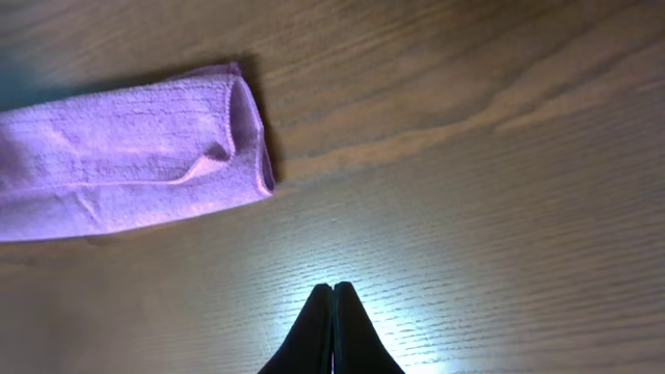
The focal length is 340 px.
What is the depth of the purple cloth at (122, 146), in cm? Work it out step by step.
Physical size ≈ 10.6 cm
Edges: (110, 91), (141, 225)
Size in the image = √((141 - 110)² + (225 - 91)²) = 138 px
Distance = focal length · physical size / size in the image = 340 · 10.6 / 138 = 26.1 cm
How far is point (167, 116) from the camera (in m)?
0.253
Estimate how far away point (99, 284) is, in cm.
30.4
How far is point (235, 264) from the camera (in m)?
0.269
